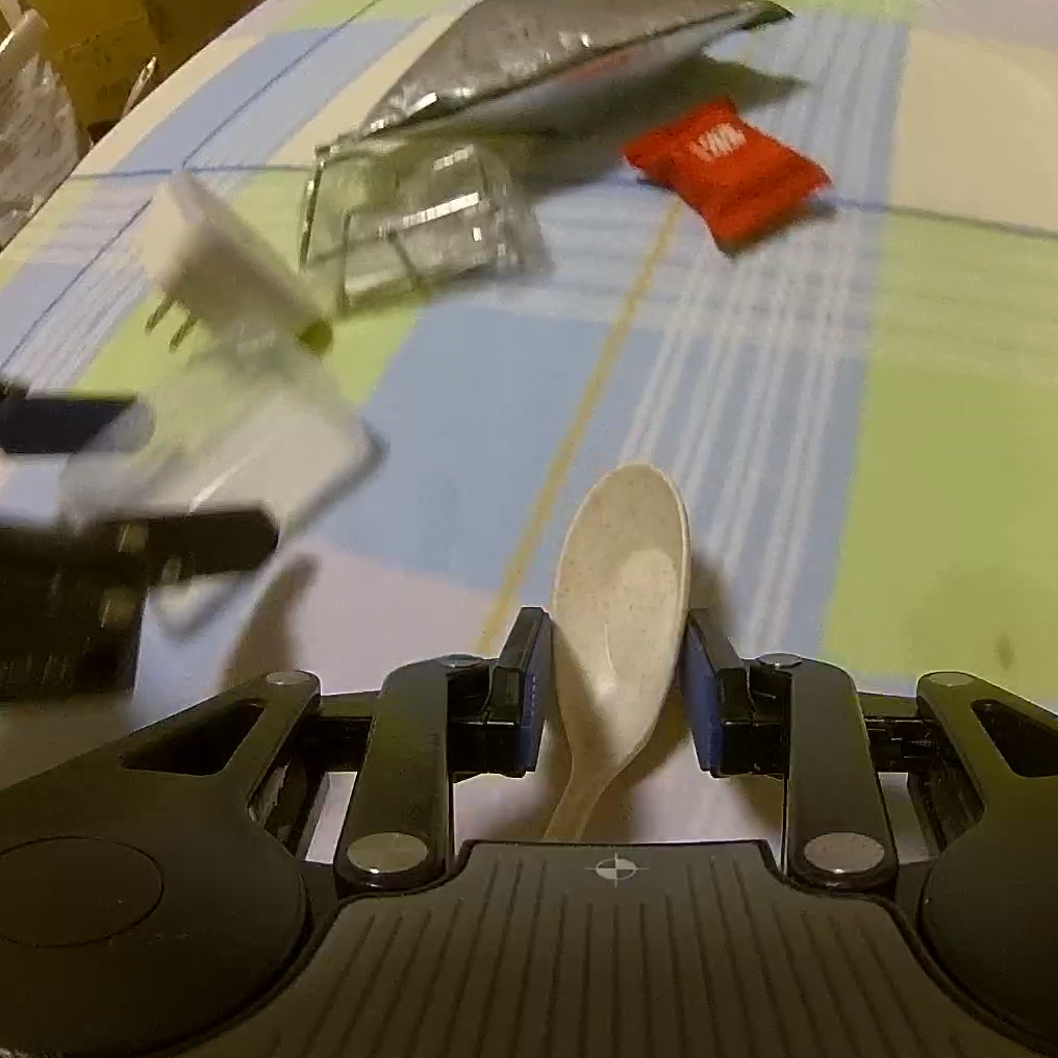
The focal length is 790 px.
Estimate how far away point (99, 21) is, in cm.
83.8
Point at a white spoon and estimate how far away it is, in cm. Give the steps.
Position in the image: (625, 559)
Edge pixels: (593, 810), (636, 463)
Apparent size = sqrt((636 - 593)^2 + (810 - 463)^2) = 350 px
True size: about 6.7 cm
Distance = focal length * true size / apparent size = 790 * 6.7 / 350 = 15.1 cm
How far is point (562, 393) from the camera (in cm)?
21.8
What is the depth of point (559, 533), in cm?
18.9
